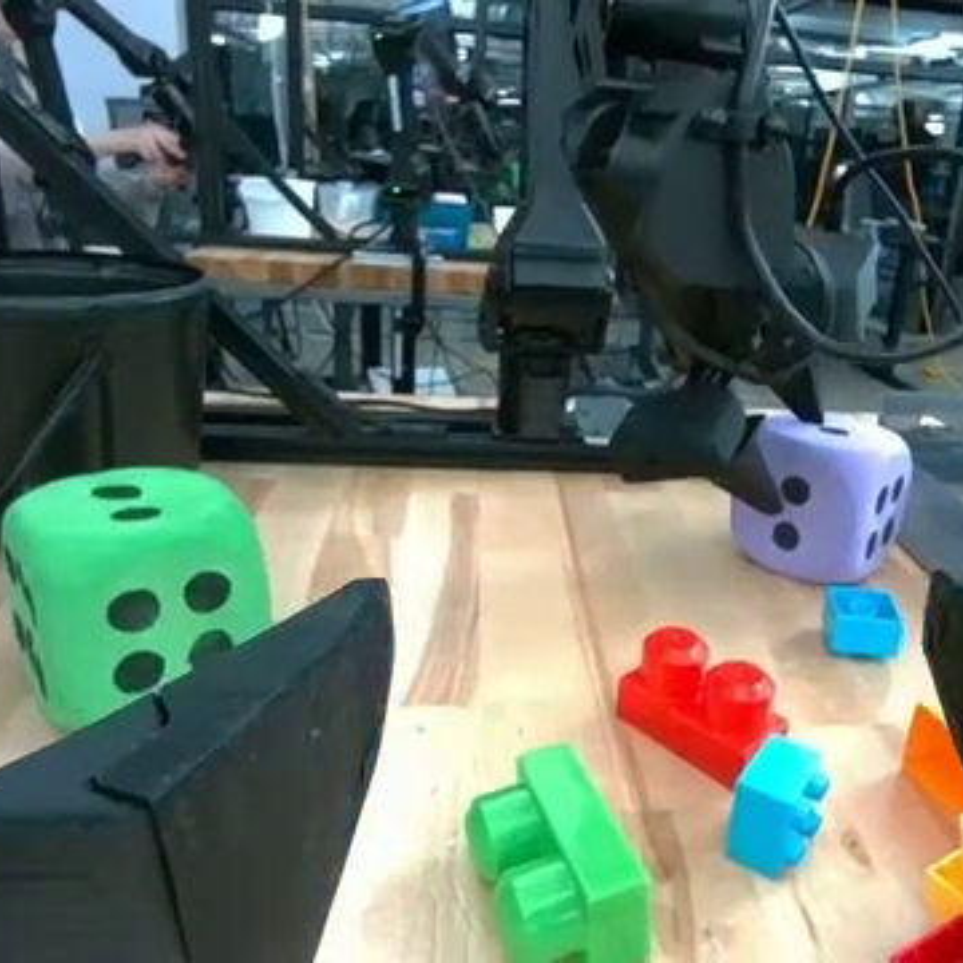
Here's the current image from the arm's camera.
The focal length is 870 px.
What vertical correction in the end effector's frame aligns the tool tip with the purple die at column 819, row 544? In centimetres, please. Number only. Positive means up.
-15.2

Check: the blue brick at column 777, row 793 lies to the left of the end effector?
No

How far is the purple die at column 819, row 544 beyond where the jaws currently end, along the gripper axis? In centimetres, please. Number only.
34.4

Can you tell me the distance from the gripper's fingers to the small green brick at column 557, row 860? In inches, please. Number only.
6.8

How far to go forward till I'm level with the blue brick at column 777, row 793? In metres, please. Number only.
0.130

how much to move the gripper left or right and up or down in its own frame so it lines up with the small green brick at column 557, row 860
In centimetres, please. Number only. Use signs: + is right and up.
-2.2, -13.8

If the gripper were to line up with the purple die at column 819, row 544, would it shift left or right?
right

